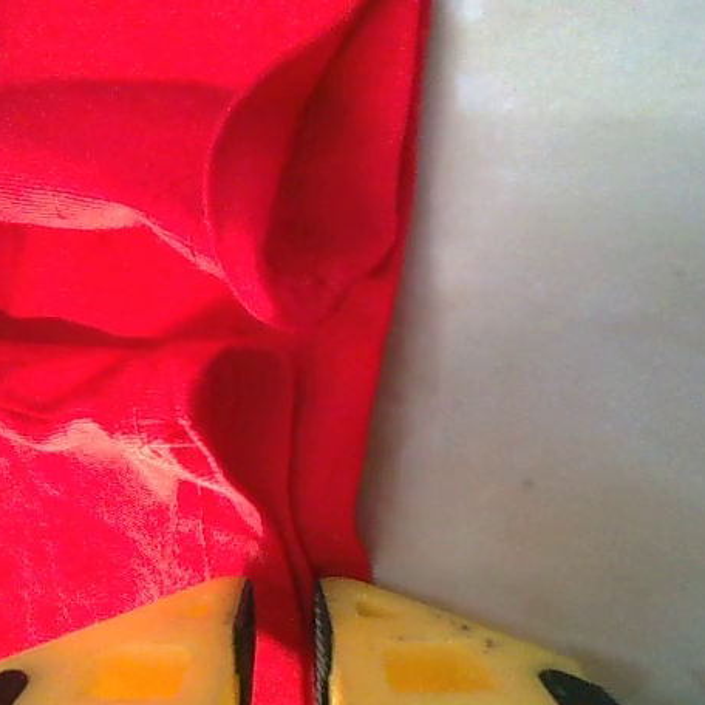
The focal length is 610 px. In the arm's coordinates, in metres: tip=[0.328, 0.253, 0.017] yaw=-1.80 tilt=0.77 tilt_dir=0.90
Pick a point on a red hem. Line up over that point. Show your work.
Red hem: at (328, 387)
Going straight down, the gripper lands at: (285, 607)
Error right in the picture ≈ 0.007 m
Error up in the picture ≈ 0.036 m
Picture right, in the arm's axes = (cos(yaw), sin(yaw)) = (cos(-1.80), sin(-1.80)) = (-0.227, -0.974)
Picture up, in the arm's axes = (-sin(yaw), cos(yaw)) = (0.974, -0.227)
Move = error right × picture right + error up × picture up = 0.007 × (-0.227, -0.974) + 0.036 × (0.974, -0.227) = (0.033, -0.015) m
New position = tip + move = (0.328, 0.253) + (0.033, -0.015) = (0.361, 0.238) m
Length of the move = √(0.033² + (-0.015)²) = 0.036 m
Lined up before the move (within 0.02 m)? 0.036 ≥ 0.02, so no
